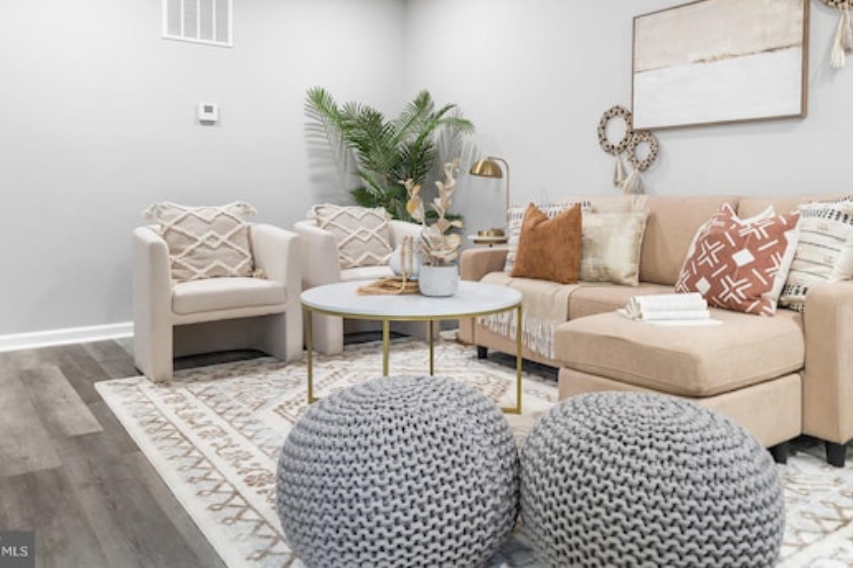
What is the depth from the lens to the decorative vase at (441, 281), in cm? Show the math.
Edge pixels: (417, 280), (459, 280)
Real size parallel to the image plane ≈ 15.9 cm
Size in pixels = 459 − 417 = 42 px
Focal length ≈ 710 px
Distance from the camera = focal length × real size / size in pixels = 710 × 15.9 / 42 = 268.8 cm
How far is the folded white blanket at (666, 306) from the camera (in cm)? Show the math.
Edge pixels: (623, 310), (708, 306)
Real size parallel to the image plane ≈ 30.3 cm
Size in pixels = √((708 − 623)² + (310 − 306)²) = 85 px
Distance from the camera = focal length × real size / size in pixels = 710 × 30.3 / 85 = 253.1 cm
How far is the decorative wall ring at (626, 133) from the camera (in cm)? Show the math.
Edge pixels: (614, 104), (614, 156)
Real size parallel to the image plane ≈ 29.2 cm
Size in pixels = 156 − 104 = 52 px
Distance from the camera = focal length × real size / size in pixels = 710 × 29.2 / 52 = 398.7 cm
